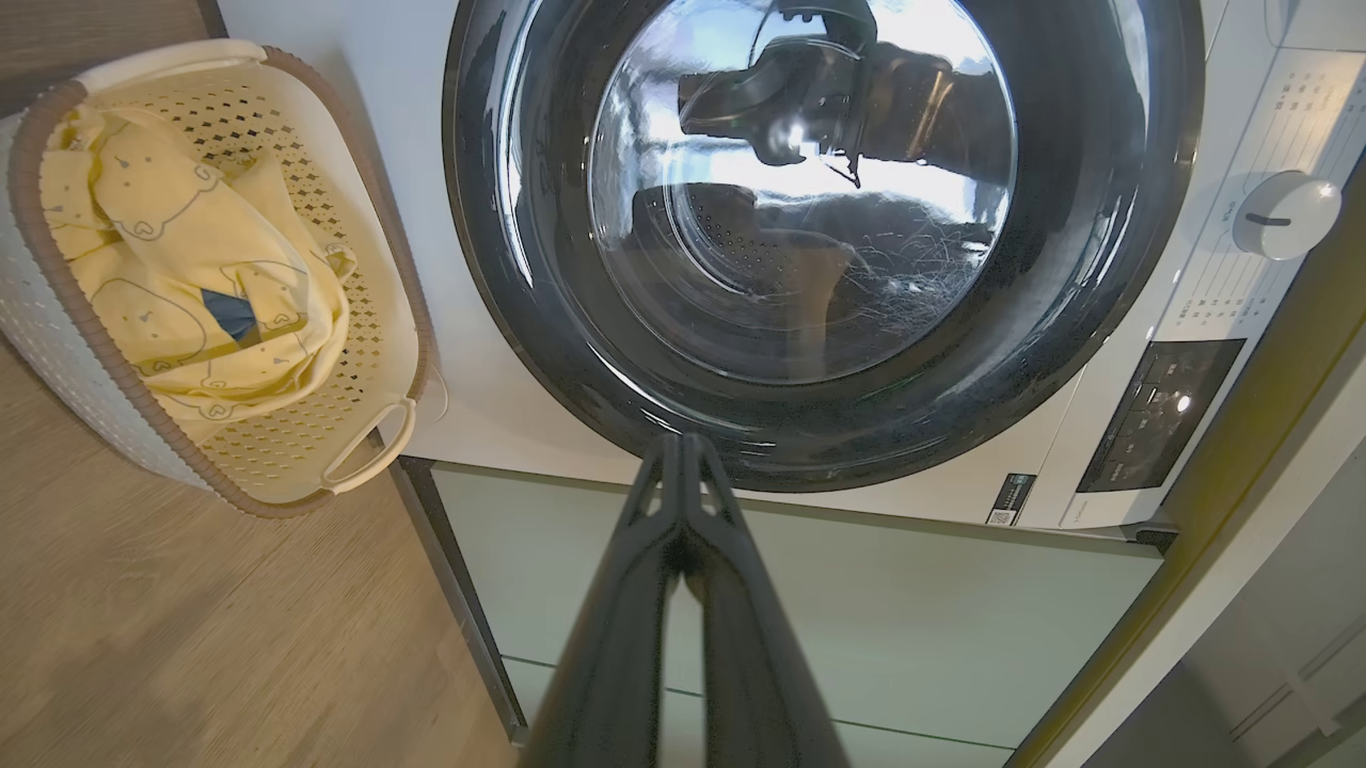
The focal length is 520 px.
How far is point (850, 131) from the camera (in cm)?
37.4
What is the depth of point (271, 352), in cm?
37.3
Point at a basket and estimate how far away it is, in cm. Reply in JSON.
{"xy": [249, 102], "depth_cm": 35.6}
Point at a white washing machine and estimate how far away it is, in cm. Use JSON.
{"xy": [922, 161], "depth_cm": 36.8}
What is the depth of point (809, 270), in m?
0.427
